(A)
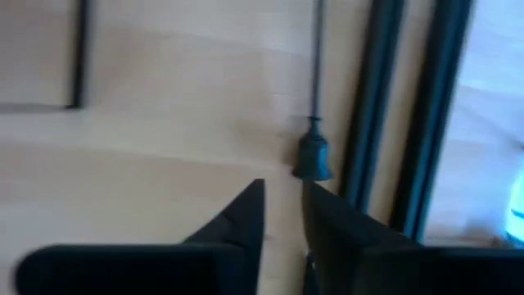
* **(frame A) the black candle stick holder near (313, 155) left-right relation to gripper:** right
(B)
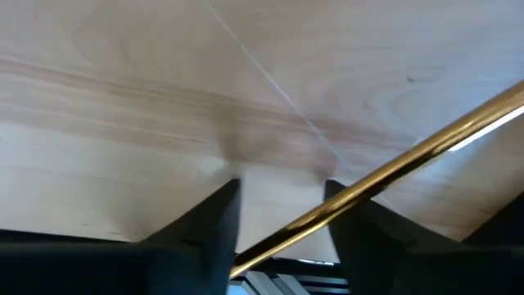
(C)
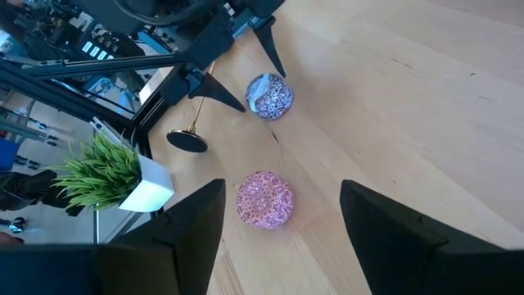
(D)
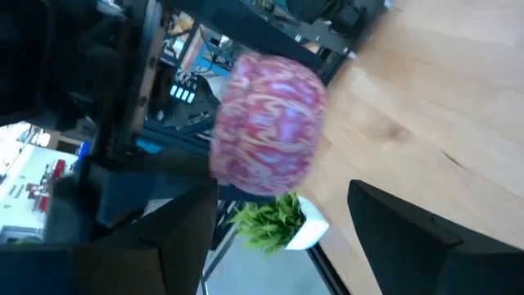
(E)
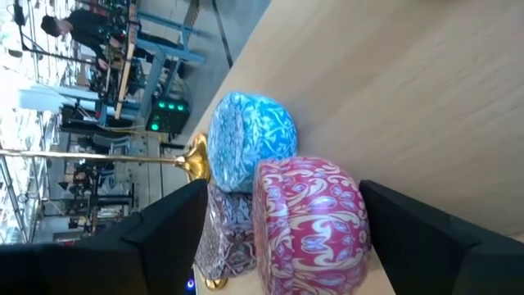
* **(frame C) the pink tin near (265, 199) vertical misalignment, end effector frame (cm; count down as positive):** +9.7
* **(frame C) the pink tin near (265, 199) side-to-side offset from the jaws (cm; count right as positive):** -0.7
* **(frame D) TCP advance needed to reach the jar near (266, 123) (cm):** 0.9
